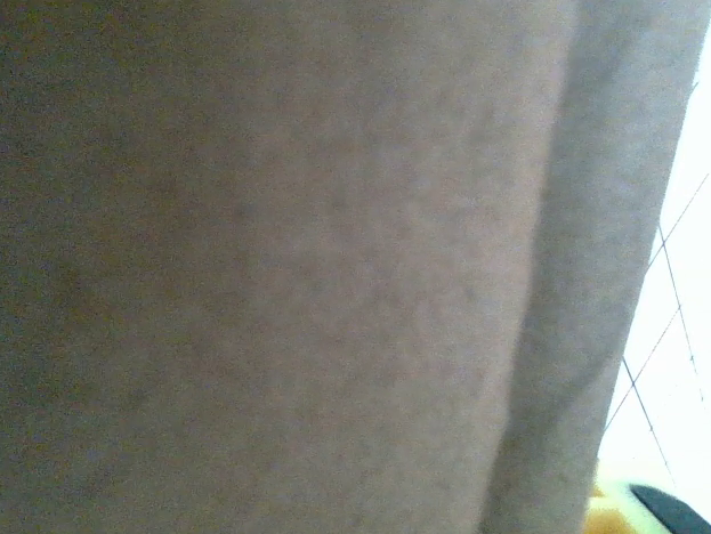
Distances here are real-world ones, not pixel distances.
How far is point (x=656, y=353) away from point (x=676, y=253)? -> About 106 mm.
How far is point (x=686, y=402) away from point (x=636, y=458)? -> About 115 mm.
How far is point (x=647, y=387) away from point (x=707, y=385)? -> About 183 mm.
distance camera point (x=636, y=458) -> About 494 mm.
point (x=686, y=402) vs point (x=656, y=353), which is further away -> Point (x=686, y=402).
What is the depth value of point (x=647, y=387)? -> About 469 mm.
